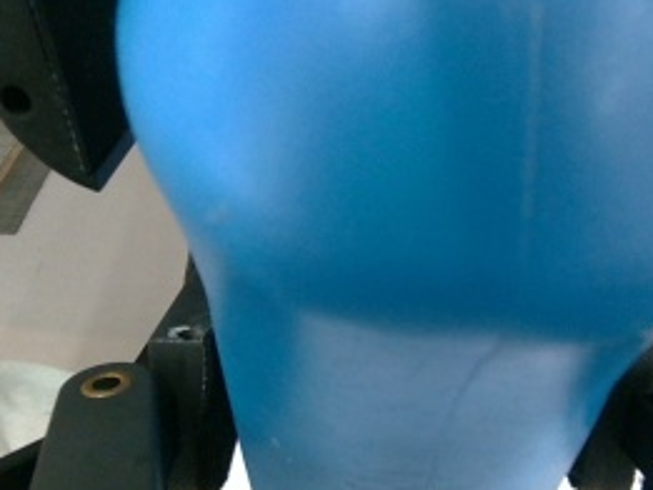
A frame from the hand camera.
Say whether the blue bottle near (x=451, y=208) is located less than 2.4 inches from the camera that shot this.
yes
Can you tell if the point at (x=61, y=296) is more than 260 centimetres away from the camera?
no
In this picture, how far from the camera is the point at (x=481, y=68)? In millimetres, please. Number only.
36
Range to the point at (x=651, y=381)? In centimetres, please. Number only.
7.5
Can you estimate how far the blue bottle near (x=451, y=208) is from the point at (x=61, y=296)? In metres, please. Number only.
1.263
